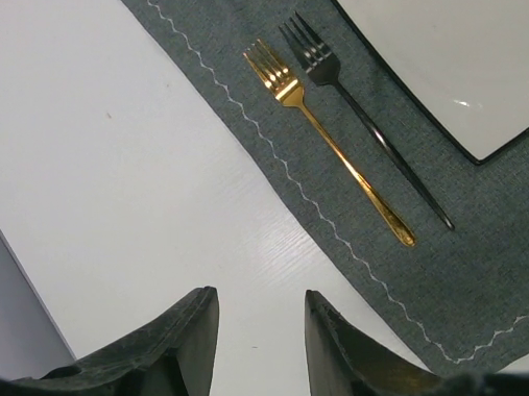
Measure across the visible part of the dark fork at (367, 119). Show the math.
Actual span ≈ 21.1 cm
Edge pixels: (286, 23), (448, 216)
Span in pixels = sqrt((448 - 286)^2 + (216 - 23)^2) = 252 px
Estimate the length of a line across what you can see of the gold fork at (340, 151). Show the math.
Actual span ≈ 21.5 cm
Edge pixels: (252, 47), (414, 239)
Span in pixels = sqrt((414 - 252)^2 + (239 - 47)^2) = 251 px
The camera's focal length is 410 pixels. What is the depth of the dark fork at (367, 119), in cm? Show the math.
Distance from the camera = focal length * actual span / span in pixels = 410 * 21.1 / 252 = 34.3 cm
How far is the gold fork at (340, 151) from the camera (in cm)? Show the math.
Distance from the camera = focal length * actual span / span in pixels = 410 * 21.5 / 251 = 35.1 cm
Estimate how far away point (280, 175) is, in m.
0.360
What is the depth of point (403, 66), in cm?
31.3
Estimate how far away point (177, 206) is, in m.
0.396
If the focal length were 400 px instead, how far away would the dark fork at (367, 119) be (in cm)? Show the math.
Distance from the camera = focal length * actual span / span in pixels = 400 * 21.1 / 252 = 33.5 cm
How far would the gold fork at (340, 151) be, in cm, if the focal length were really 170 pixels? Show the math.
Distance from the camera = focal length * actual span / span in pixels = 170 * 21.5 / 251 = 14.6 cm
